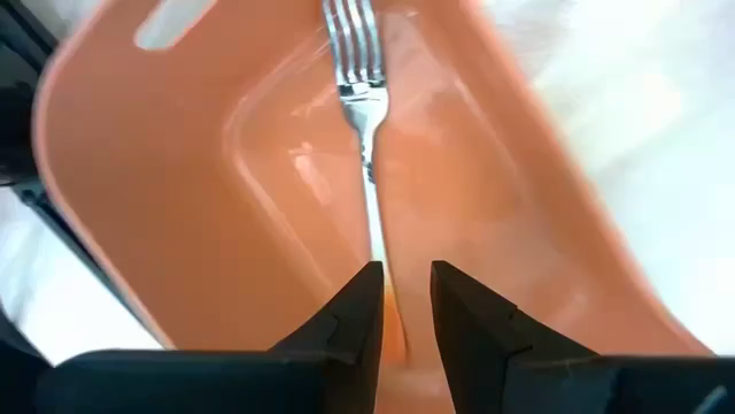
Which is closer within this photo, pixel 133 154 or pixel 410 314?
pixel 133 154

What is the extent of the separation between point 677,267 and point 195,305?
20.2 centimetres

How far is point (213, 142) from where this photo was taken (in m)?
0.180

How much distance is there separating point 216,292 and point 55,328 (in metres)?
0.191

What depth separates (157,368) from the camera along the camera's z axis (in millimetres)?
35

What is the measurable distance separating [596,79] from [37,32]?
0.264 m

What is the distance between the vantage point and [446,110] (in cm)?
16.2

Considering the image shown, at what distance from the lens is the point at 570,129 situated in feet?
0.507

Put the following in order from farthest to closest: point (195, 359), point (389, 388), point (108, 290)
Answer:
point (108, 290), point (389, 388), point (195, 359)

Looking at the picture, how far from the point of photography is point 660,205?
15.4 centimetres

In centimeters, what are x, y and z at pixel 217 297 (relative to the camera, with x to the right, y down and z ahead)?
(-6.4, 3.6, 15.4)

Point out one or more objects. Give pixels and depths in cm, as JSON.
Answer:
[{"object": "orange tray", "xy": [151, 197], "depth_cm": 14.9}]

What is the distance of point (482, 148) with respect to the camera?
163 mm

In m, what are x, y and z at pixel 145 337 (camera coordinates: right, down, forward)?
(-0.147, 0.082, 0.240)

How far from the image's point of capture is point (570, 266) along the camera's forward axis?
0.167 metres

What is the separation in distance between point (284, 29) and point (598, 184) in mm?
149

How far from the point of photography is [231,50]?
0.148 metres

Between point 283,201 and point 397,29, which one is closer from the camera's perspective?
point 397,29
